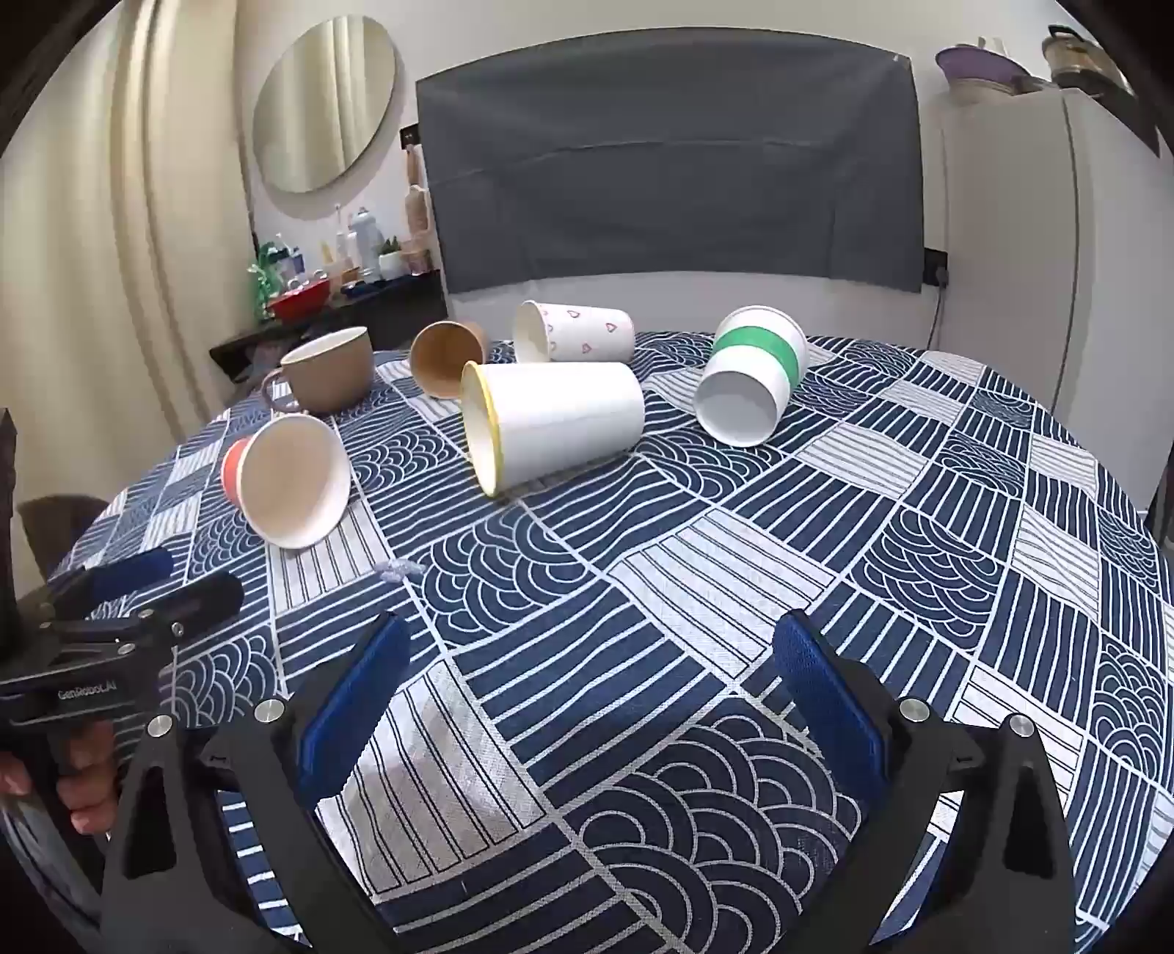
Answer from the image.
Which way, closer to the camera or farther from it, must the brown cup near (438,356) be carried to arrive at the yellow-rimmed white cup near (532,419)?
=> Closer.
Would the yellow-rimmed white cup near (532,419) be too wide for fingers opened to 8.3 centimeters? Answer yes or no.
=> No.
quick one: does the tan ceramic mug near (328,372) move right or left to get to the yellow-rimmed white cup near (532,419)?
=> Right.
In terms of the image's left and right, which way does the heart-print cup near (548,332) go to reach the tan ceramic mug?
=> Left.
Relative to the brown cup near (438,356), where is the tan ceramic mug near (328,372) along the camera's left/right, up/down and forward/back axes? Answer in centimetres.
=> Left by 11.1 centimeters; down by 1.1 centimeters; back by 1.7 centimeters.
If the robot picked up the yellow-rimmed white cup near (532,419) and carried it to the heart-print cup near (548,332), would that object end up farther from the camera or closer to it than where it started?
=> Farther.
